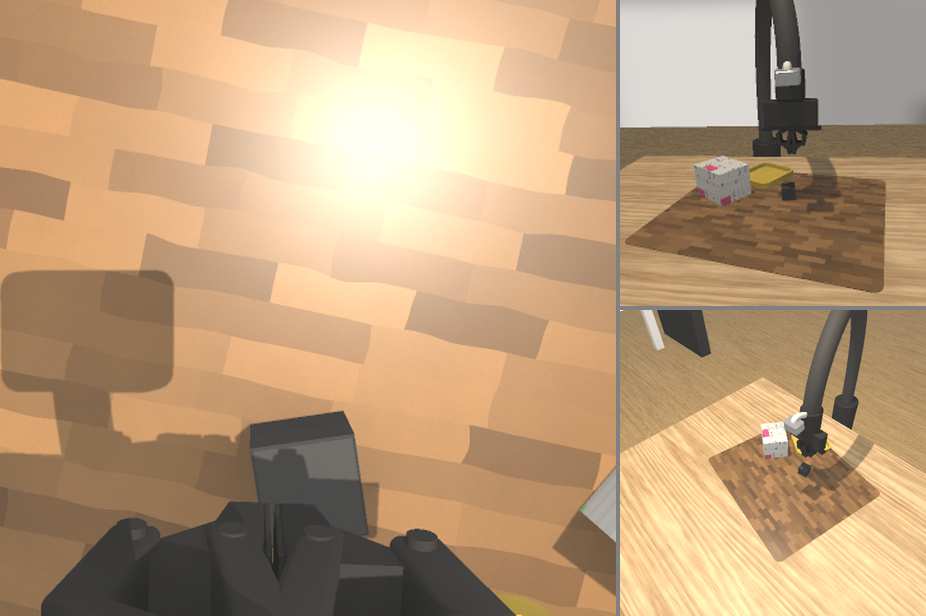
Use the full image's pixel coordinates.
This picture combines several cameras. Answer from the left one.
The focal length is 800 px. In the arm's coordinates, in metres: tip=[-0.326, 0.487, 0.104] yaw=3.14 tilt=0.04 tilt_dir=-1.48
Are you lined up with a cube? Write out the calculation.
Cube: pixel (311, 467)
Spot straight below the gripper: (263, 417)
Gap right in the picture ~ 0.013 m
Gap up in the picture ~ -0.006 m
Picture right, in the arm's axes = (cos(yaw), sin(yaw)) = (cos(3.14), sin(3.14)) = (-1.000, 0.002)
Picture up, in the arm's axes = (-sin(yaw), cos(yaw)) = (-0.002, -1.000)
Move = gap right * picture right + gap up * picture up = 0.013 * (-1.000, 0.002) + (-0.006) * (-0.002, -1.000) = (-0.013, 0.006) m
Goal = tip + move = (-0.326, 0.487) + (-0.013, 0.006) = (-0.339, 0.493) m
Length of the move = sqrt((-0.013)**2 + 0.006**2) = 0.014 m
Lined up (within 0.02 m)? 0.014 < 0.02, so yes
